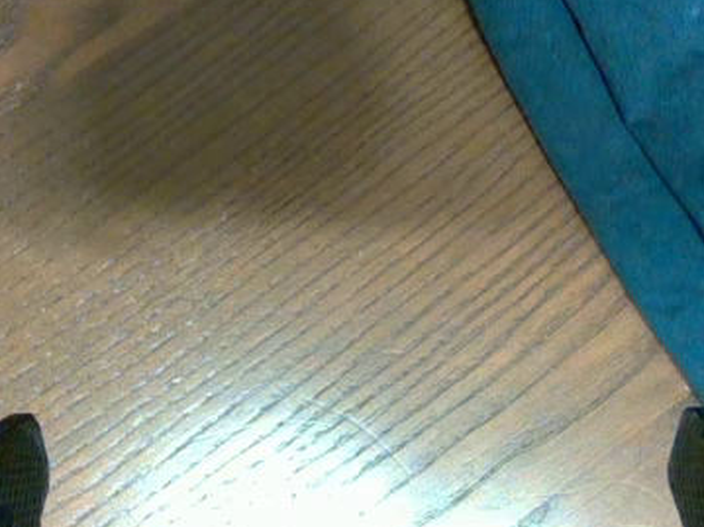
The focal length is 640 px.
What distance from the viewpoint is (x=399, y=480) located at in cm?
18.9

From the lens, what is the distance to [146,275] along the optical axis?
17.8 cm

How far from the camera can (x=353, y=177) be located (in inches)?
7.13

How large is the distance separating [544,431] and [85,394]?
13.3 centimetres

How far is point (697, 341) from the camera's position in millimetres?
190

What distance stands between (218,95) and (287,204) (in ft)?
0.119

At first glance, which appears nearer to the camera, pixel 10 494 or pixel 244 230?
pixel 10 494

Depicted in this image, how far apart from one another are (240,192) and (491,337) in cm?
8.4

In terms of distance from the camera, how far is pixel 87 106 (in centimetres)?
17.3

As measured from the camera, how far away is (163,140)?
0.176m

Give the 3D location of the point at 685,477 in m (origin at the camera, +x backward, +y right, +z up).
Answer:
(-0.094, 0.049, -0.031)

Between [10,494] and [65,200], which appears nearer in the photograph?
[10,494]

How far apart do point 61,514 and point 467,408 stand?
119 mm

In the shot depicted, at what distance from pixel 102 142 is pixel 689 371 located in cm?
18.4

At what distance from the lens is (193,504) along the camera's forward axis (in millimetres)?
184

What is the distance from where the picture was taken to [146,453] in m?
0.182

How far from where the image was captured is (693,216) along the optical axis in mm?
184

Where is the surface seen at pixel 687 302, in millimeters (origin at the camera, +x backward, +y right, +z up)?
(-188, 99, -12)

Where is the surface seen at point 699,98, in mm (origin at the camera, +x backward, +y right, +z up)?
(-180, 100, 47)

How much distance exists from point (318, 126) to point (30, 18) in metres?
0.084
